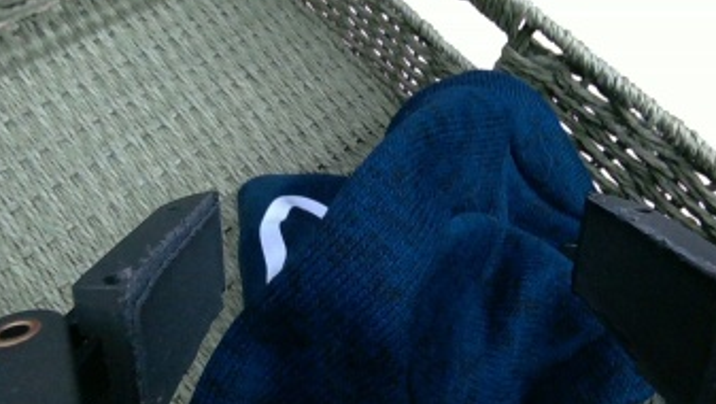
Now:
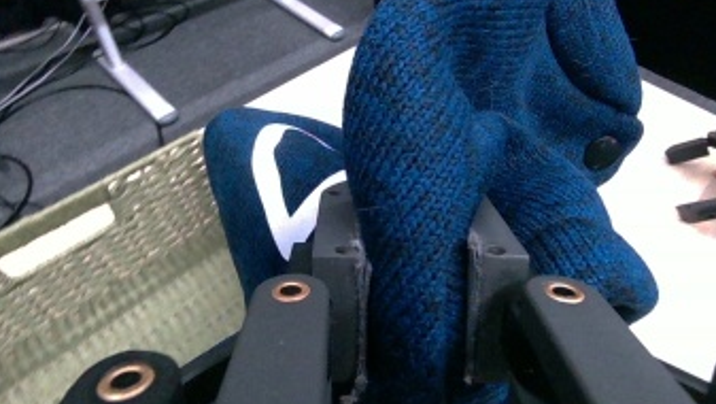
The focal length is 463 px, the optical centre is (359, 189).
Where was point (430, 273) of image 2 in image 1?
moved
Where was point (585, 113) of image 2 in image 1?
moved
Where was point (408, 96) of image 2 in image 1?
moved
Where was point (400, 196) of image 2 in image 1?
moved
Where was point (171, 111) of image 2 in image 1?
out of view
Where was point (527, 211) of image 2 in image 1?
moved
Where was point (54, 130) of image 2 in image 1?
out of view
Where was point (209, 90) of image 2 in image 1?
out of view
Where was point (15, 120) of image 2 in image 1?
out of view
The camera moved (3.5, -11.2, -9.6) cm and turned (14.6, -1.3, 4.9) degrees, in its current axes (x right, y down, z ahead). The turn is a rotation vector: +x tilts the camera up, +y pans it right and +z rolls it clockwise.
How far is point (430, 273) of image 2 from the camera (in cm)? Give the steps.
Match in image 1: it moved, so can't triangulate
Depth ≈ 7.9 cm
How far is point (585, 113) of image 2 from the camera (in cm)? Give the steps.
Match in image 1: it moved, so can't triangulate
Depth ≈ 13.4 cm
